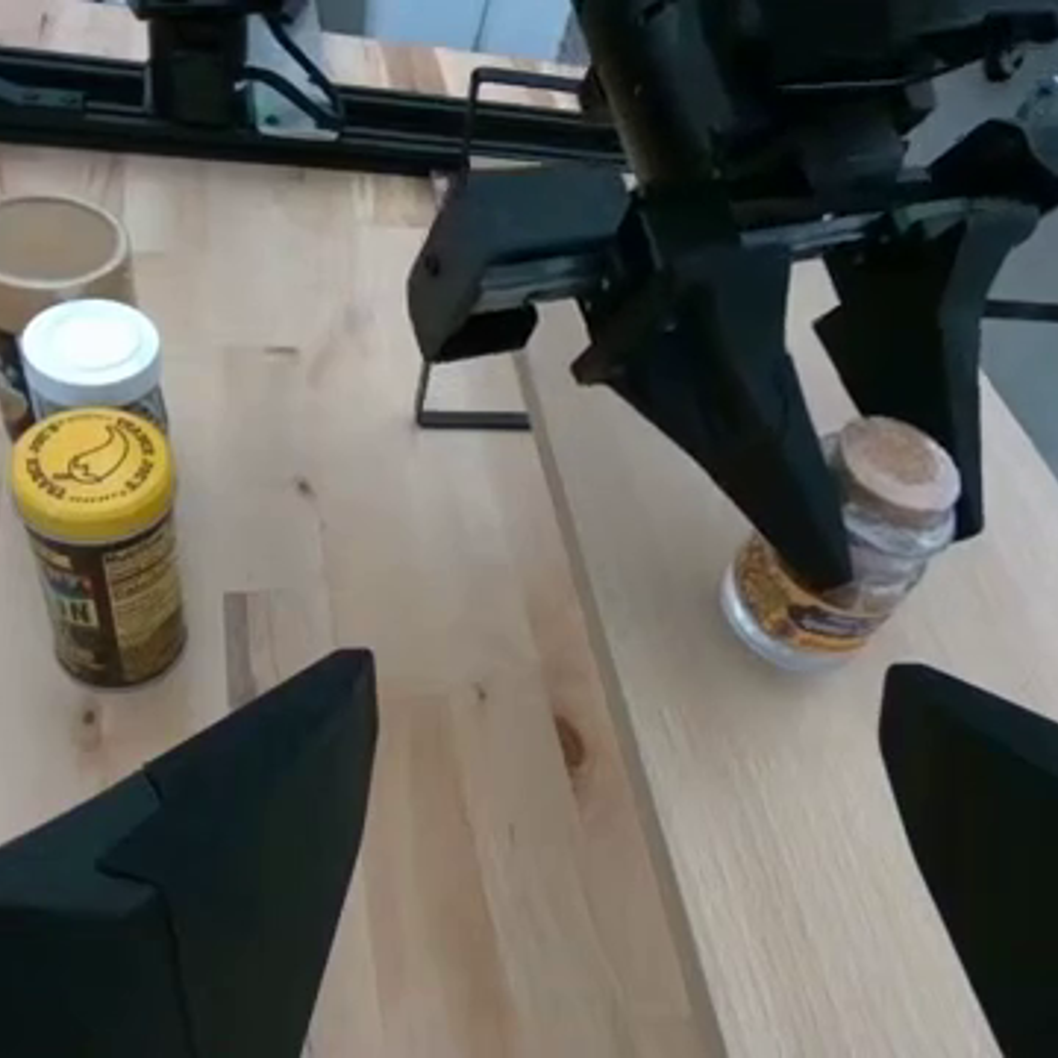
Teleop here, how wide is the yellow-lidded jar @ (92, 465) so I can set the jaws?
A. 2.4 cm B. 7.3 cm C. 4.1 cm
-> C. 4.1 cm
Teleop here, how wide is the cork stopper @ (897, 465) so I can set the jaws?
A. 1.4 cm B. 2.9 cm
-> B. 2.9 cm
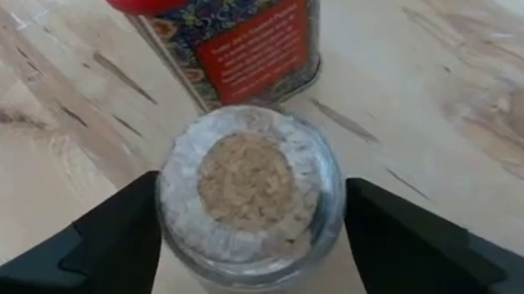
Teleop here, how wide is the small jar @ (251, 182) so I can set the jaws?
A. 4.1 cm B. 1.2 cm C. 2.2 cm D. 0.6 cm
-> A. 4.1 cm
